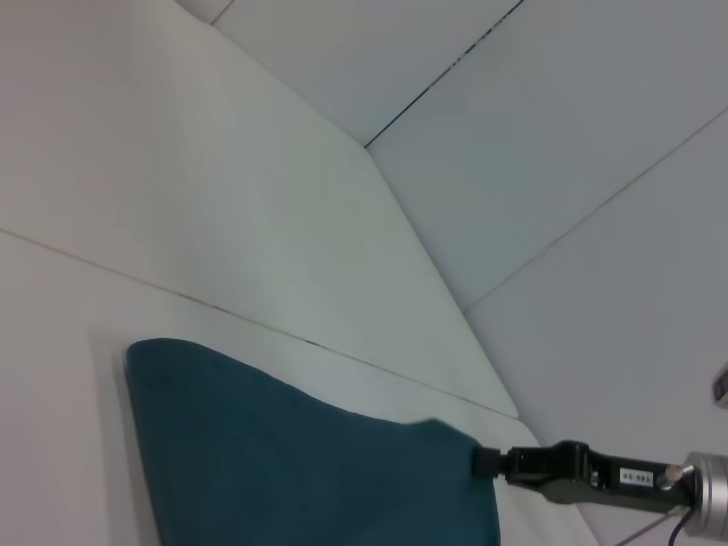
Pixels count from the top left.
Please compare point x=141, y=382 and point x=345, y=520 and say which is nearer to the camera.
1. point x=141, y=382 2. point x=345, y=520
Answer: 1.
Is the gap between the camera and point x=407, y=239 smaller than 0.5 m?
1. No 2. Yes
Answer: 1.
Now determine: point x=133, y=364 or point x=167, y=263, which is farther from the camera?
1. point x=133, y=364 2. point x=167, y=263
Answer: 2.
